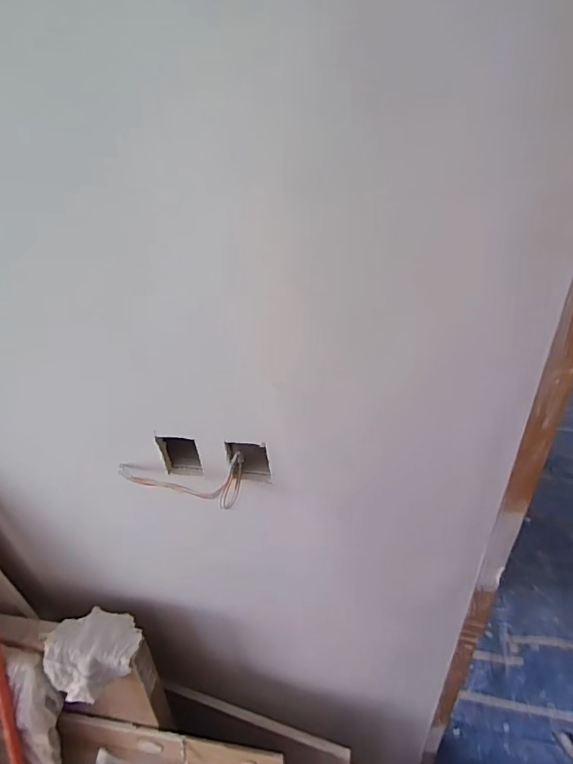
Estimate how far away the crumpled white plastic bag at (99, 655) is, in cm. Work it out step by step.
Opposite edges: (43, 648), (139, 648)
Actual size ≈ 17.7 cm
Size in pixels = 139 − 43 = 96 px
Focal length ≈ 460 px
Depth = focal length × actual size ÷ size in pixels = 460 × 17.7 ÷ 96 = 84.8 cm
